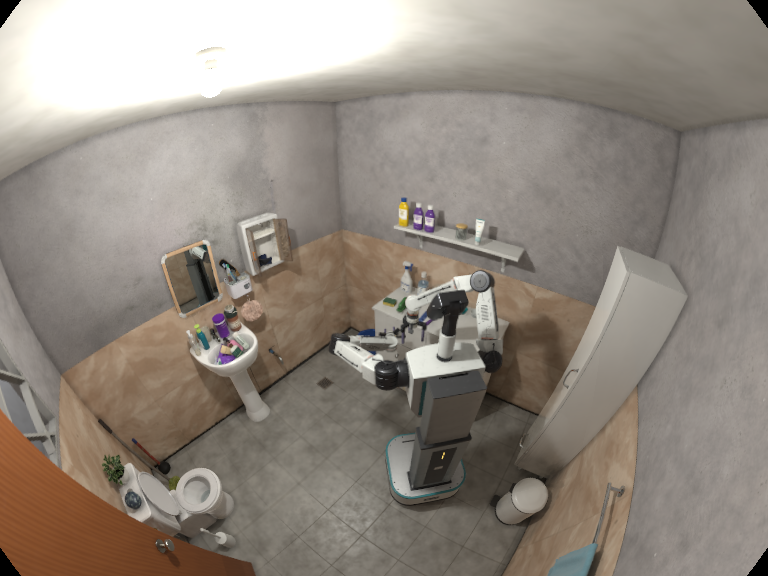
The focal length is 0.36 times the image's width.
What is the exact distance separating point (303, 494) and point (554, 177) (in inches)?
104.03

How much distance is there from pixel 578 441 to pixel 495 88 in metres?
2.112

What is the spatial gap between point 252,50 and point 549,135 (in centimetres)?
150.2

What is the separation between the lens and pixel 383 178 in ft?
6.817

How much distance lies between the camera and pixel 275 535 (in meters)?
1.252

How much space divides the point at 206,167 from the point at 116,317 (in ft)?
3.649

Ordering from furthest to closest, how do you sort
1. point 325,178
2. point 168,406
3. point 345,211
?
point 345,211
point 325,178
point 168,406

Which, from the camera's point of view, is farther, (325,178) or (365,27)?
(325,178)

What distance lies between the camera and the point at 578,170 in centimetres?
121.1

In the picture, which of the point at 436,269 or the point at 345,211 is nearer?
the point at 436,269

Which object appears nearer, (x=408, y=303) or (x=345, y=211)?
(x=408, y=303)

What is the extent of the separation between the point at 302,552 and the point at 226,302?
1851 mm

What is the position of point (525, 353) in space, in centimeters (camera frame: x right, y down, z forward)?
(109.2, 50.5, 192.7)

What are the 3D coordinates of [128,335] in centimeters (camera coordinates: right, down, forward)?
(-164.0, 30.5, 124.3)

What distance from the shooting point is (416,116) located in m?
1.672

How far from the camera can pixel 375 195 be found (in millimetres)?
2200

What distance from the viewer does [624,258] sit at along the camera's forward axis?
35.44 inches

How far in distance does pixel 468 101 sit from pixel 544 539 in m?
2.585

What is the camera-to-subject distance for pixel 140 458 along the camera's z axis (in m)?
1.218

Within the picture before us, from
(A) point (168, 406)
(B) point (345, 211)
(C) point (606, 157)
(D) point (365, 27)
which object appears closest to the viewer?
(D) point (365, 27)

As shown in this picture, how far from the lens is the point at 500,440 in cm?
191.1

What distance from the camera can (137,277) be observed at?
48.71 inches

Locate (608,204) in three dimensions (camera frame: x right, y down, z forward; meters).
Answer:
(1.269, -0.472, 1.172)
